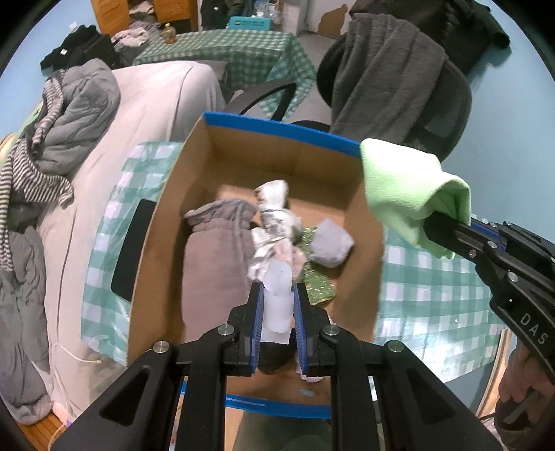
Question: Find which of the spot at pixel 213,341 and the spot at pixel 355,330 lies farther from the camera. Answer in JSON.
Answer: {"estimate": "spot at pixel 355,330"}

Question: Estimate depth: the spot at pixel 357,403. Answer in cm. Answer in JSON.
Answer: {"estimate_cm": 4.3}

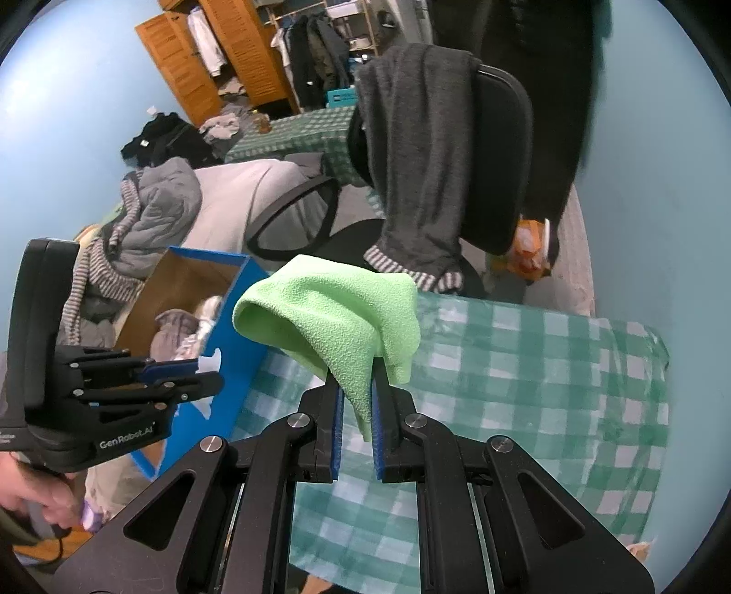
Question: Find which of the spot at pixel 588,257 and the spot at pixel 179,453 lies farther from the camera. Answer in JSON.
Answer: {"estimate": "spot at pixel 588,257"}

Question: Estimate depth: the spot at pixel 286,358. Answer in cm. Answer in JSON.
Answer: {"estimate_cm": 37.3}

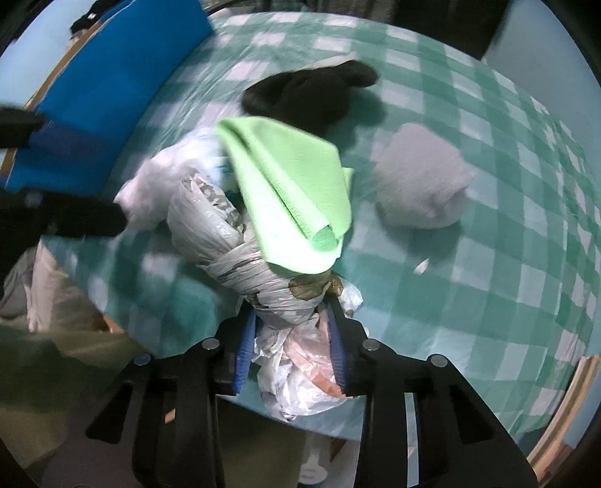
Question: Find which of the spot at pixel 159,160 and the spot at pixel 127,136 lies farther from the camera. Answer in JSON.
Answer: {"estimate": "spot at pixel 127,136"}

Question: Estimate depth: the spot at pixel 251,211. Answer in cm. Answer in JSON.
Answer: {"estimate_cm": 9.4}

